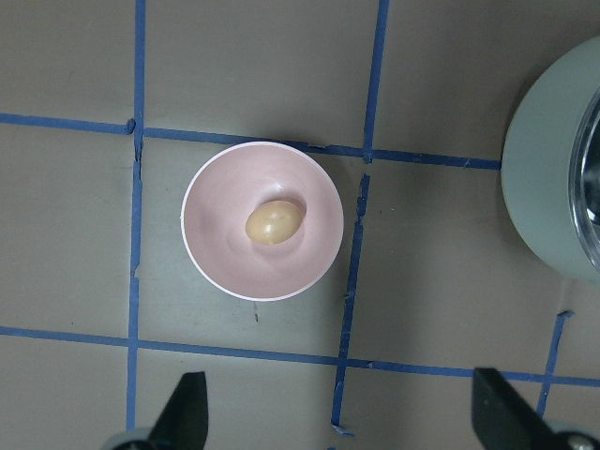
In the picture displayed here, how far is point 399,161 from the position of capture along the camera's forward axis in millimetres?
457

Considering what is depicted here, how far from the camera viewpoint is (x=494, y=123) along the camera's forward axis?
0.449 meters

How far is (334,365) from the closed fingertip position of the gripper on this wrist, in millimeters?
355

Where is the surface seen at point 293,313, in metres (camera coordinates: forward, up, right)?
(0.489, -0.098, -0.010)

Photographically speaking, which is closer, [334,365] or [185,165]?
[185,165]

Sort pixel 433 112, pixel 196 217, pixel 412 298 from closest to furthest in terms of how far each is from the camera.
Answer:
pixel 196 217 < pixel 433 112 < pixel 412 298

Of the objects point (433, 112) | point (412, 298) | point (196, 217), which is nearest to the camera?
point (196, 217)

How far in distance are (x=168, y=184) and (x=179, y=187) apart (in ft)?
0.040

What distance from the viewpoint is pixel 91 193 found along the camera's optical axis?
18.23 inches

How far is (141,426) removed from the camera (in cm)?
51.6

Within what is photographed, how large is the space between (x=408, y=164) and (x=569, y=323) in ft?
0.856

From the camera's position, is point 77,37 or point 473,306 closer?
point 77,37

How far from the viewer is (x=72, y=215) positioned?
0.467 meters

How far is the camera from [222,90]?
0.444 m

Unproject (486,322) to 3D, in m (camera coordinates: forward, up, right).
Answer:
(0.490, -0.107, 0.207)

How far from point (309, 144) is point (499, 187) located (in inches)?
8.09

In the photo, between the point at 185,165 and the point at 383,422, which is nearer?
the point at 185,165

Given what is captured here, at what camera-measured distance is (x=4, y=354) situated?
19.61 inches

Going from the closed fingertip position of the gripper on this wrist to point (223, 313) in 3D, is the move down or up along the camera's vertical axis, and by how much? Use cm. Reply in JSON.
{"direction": "down", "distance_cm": 4.0}

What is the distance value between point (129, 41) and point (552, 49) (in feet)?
1.390

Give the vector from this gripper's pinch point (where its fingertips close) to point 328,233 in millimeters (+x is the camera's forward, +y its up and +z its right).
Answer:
(259, 51, 13)

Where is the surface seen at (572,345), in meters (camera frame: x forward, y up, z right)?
(0.495, -0.136, 0.308)

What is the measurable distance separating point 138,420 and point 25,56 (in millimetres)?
418

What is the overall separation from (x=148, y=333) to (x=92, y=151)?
208mm

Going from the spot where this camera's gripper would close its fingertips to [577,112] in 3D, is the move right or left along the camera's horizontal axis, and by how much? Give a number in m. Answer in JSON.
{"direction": "right", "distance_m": 0.197}

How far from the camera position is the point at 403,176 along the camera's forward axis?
1.508 feet

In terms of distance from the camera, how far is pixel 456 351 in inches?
19.53
